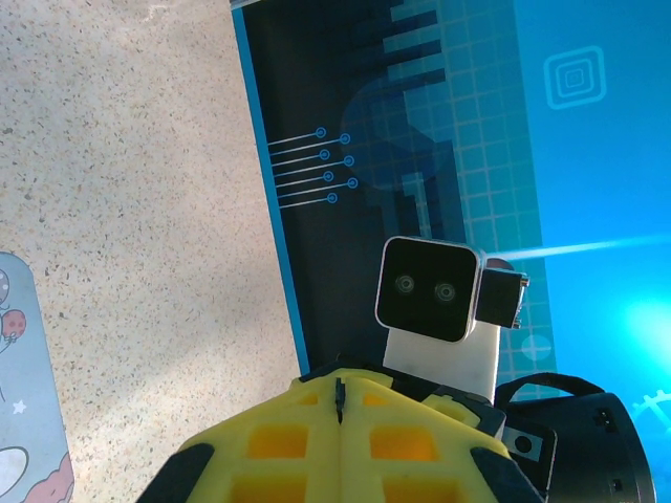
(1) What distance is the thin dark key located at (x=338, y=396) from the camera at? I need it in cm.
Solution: 8.0
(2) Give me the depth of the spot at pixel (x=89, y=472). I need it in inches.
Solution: 11.4
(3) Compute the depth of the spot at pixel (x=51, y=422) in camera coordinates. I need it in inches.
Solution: 7.6
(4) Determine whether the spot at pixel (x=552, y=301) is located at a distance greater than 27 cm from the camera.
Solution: Yes.
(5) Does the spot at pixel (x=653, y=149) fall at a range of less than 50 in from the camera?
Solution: Yes.
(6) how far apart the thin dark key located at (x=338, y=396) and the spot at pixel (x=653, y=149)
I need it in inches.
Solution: 27.0
